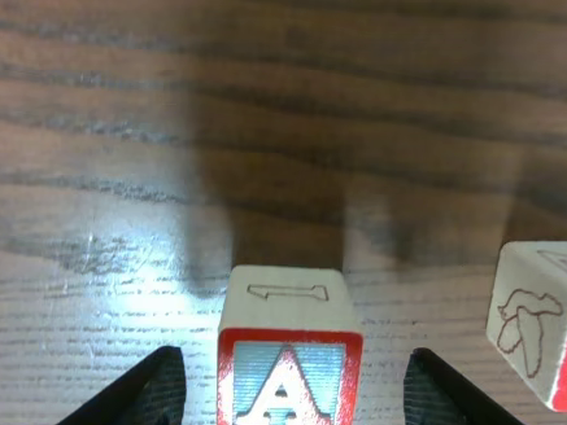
Looking at point (x=248, y=200) and point (x=299, y=424), the one further back is point (x=248, y=200).
Comparing point (x=423, y=402) with point (x=199, y=324), the object at greater depth is point (x=199, y=324).
As for point (x=138, y=309) and the block at pixel (x=288, y=376), the farther away is point (x=138, y=309).
The camera is separated from point (x=282, y=185) by 11 centimeters.
From where the picture was taken, point (x=352, y=16) is about 10 centimeters away.
